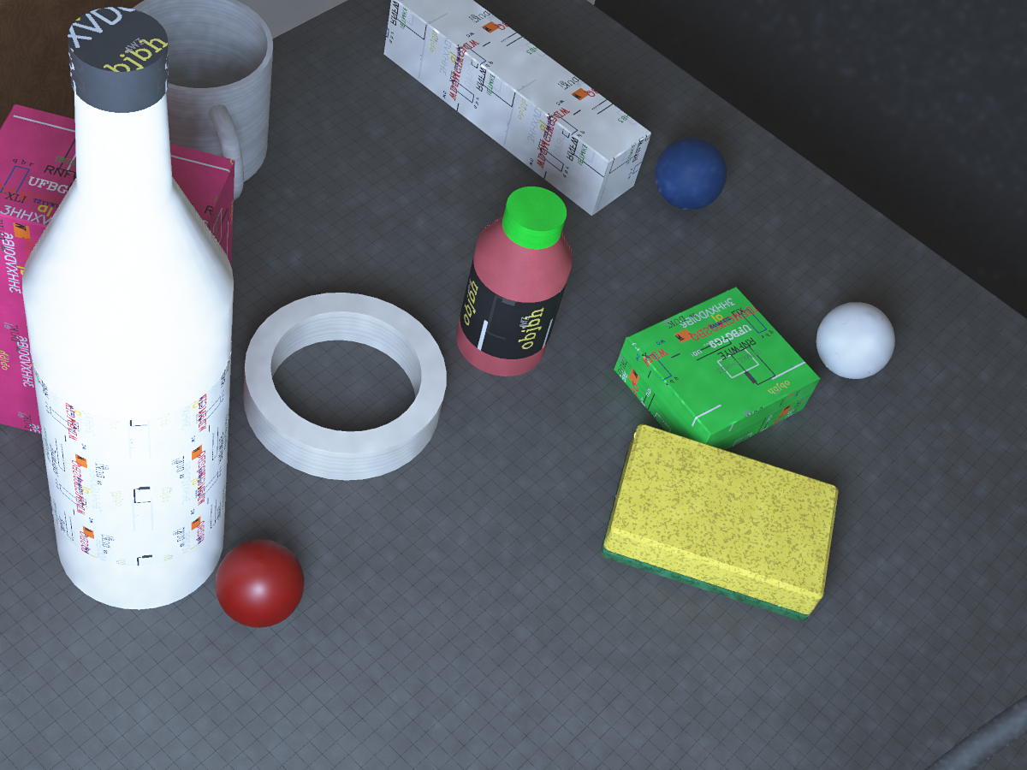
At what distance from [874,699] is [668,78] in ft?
1.437

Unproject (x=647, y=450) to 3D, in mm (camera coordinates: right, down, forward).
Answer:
(68, 33, 741)

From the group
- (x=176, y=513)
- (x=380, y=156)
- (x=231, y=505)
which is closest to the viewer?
(x=176, y=513)

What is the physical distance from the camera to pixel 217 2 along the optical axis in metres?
0.816

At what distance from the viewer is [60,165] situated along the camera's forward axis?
0.614 metres

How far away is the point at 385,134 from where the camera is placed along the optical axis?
2.889 ft

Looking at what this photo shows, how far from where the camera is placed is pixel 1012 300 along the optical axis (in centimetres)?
111.6

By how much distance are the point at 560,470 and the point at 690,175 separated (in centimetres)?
20.8

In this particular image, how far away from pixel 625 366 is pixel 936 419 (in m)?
0.182

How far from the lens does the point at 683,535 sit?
0.714m

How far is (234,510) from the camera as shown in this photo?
708 millimetres

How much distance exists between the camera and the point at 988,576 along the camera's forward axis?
76.4cm

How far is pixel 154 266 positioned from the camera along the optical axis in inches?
20.01

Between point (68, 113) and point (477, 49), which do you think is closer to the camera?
point (477, 49)

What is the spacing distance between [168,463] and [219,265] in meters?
0.090

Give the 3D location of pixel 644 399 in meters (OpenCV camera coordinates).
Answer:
(0.071, 0.008, 0.787)

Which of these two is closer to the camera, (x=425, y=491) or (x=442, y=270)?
(x=425, y=491)
